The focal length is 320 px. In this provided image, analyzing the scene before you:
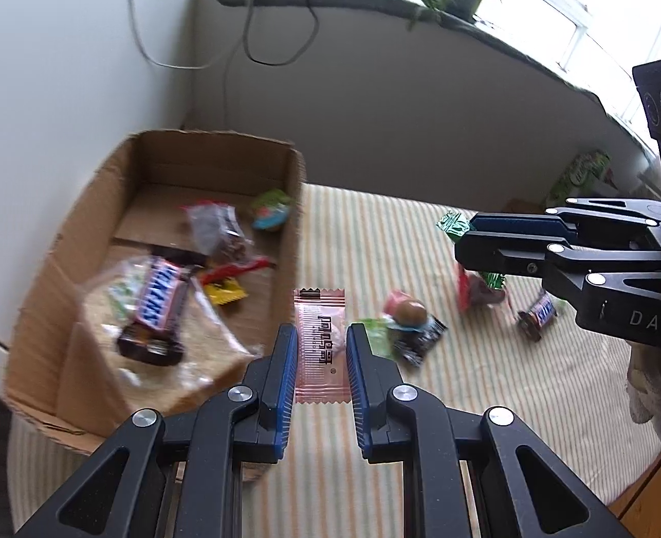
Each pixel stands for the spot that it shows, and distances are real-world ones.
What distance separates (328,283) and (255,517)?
191 millimetres

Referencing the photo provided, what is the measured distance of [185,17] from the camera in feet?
1.253

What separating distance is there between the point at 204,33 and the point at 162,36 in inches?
6.48

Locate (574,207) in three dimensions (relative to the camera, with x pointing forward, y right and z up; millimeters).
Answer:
(139, 142, 33)

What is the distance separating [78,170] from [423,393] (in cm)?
34.9

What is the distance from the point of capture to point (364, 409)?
0.076 metres

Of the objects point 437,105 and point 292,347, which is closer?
point 292,347

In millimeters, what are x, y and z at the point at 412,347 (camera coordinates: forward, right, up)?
(241, 66, -63)

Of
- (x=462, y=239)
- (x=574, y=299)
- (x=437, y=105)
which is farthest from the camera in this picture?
(x=437, y=105)

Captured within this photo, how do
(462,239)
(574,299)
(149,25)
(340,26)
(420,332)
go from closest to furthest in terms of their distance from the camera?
(574,299), (462,239), (420,332), (149,25), (340,26)

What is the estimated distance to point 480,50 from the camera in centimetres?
50.1

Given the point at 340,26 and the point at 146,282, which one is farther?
the point at 340,26

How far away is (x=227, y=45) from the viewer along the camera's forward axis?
1.584ft

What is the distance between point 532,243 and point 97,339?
23.9 cm

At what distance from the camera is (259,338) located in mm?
221

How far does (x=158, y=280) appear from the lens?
16.6cm

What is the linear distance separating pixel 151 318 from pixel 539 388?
0.334 m

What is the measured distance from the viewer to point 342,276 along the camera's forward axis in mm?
272

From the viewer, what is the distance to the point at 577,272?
0.089 metres

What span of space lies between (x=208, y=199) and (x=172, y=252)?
0.354 ft

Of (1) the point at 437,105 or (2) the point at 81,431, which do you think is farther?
(1) the point at 437,105

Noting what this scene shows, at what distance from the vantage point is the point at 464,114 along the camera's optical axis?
639 mm

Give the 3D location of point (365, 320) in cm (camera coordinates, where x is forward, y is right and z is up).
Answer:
(24.7, 2.8, -4.1)
